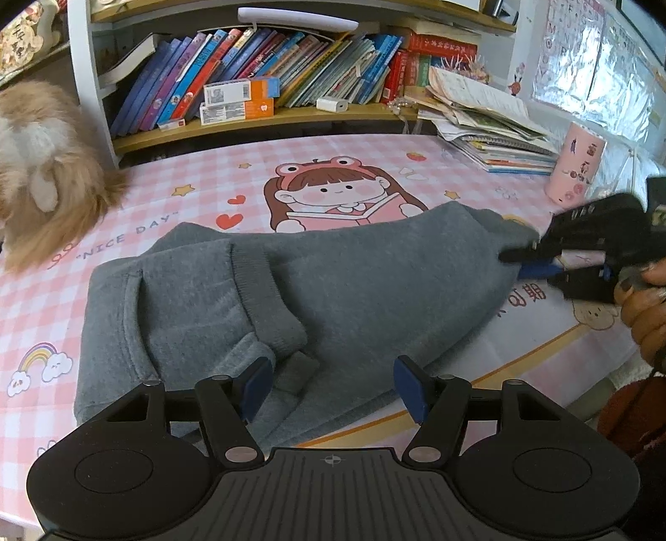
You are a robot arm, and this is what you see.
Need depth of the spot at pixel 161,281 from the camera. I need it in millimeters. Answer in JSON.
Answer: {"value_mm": 204}
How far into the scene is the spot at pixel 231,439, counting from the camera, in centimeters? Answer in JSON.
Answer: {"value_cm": 6.3}
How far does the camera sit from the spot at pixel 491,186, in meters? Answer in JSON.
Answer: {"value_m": 0.480}
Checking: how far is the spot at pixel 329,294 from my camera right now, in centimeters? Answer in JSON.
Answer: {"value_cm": 25.0}
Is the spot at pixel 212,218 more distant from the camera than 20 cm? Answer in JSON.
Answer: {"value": true}
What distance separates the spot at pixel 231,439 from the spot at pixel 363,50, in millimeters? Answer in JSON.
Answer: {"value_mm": 723}
